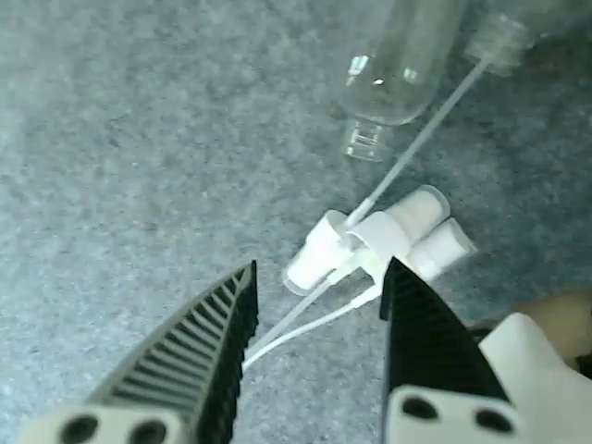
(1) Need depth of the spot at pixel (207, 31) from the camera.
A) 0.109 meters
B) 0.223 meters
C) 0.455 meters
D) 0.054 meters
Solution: B
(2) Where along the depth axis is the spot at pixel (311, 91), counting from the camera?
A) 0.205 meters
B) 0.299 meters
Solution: A
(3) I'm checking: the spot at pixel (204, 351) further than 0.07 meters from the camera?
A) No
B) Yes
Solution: B
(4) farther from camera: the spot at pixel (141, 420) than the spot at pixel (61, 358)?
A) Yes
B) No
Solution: B
